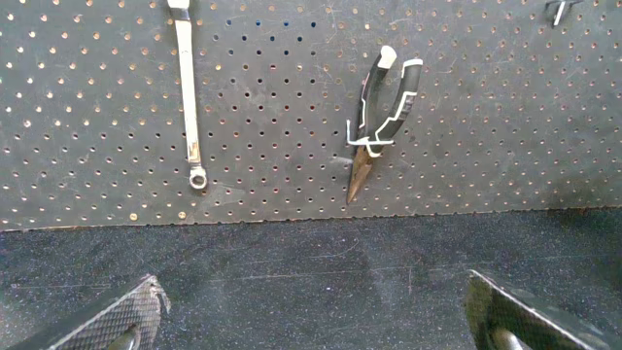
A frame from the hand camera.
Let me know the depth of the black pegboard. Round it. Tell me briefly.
The depth is 35 cm.
